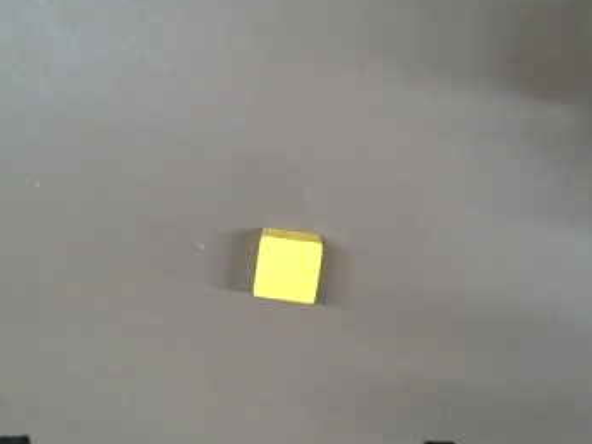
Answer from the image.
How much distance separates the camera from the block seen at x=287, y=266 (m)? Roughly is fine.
about 0.52 meters
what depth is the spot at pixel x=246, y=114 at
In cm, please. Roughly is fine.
about 55 centimeters
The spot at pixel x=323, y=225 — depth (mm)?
about 568 millimeters
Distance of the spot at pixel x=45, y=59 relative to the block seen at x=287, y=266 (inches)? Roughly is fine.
about 10 inches
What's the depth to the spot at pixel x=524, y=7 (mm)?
about 544 millimeters
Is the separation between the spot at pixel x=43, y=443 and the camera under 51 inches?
yes
